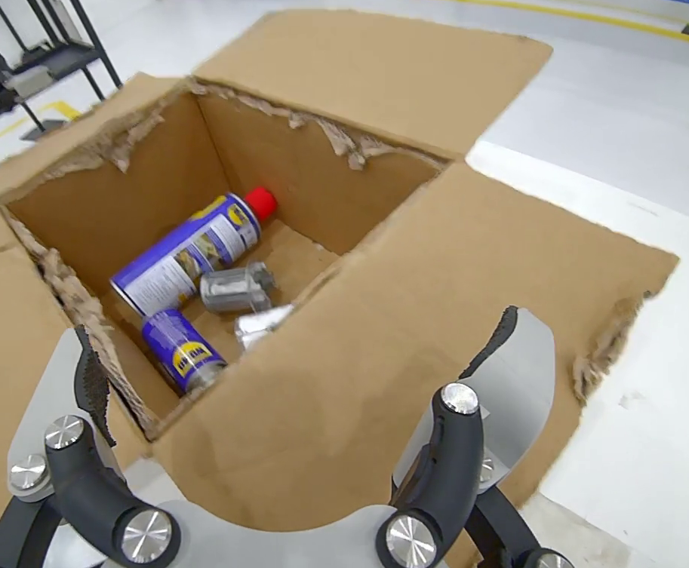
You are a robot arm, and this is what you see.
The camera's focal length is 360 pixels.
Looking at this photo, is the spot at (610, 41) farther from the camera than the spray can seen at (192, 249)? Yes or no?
Yes
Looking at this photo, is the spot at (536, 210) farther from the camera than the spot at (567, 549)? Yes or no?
No
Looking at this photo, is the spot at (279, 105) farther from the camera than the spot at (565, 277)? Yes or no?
Yes
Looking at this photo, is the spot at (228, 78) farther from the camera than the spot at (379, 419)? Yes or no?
Yes
